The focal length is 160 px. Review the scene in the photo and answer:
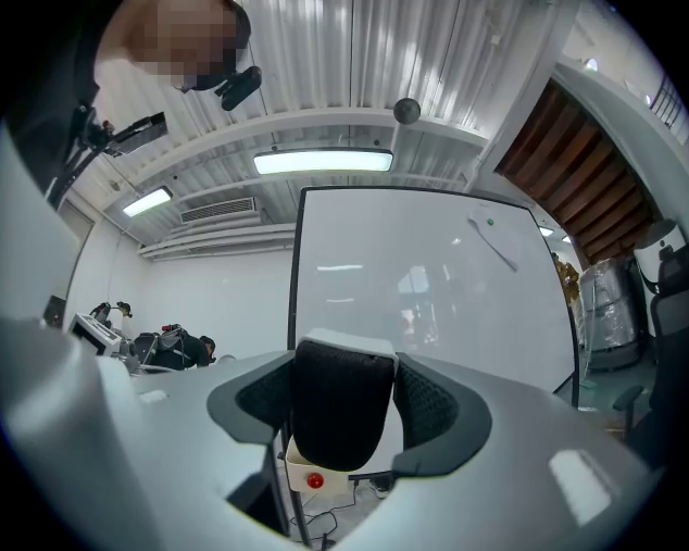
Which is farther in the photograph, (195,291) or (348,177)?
(195,291)

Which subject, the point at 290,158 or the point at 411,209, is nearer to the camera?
the point at 411,209

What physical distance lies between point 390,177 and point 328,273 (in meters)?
1.882

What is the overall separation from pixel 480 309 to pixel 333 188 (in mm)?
646

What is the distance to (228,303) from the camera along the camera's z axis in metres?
2.203

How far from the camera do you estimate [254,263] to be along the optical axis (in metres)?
2.440

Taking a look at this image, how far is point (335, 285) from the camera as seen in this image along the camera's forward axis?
0.432 meters

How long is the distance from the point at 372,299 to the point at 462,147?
2.073m

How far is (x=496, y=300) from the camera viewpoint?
0.416 m

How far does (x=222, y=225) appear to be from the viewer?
1.999m

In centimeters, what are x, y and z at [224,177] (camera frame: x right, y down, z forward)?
(-148.8, -120.4, 158.2)

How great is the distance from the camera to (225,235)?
6.716 feet

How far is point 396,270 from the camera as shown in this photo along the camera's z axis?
0.451m

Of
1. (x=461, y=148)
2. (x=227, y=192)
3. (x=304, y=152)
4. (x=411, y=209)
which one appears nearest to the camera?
(x=411, y=209)

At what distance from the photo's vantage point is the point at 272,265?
2.425 metres

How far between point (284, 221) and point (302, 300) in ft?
8.034

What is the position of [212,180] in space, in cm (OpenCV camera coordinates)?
(-168.6, -119.8, 158.2)

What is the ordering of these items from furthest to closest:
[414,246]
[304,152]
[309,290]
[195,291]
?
[195,291], [304,152], [414,246], [309,290]

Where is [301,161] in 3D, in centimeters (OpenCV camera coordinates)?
(-36.8, -97.2, 120.7)

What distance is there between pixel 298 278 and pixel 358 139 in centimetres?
163.4

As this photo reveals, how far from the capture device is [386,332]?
39.1cm

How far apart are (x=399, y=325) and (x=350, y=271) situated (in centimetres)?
19.3
